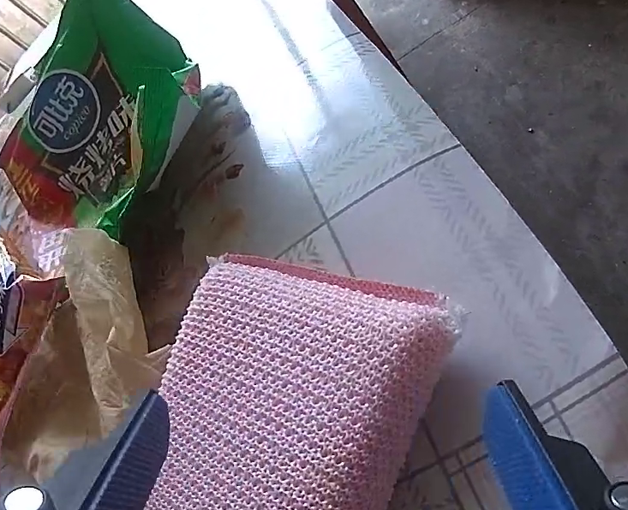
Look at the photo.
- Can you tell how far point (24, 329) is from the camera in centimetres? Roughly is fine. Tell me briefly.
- Roughly 23 centimetres from the viewpoint.
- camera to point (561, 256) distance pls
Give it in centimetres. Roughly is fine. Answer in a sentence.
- That's 61 centimetres.
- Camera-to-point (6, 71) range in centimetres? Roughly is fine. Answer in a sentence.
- The camera is 210 centimetres from point (6, 71).
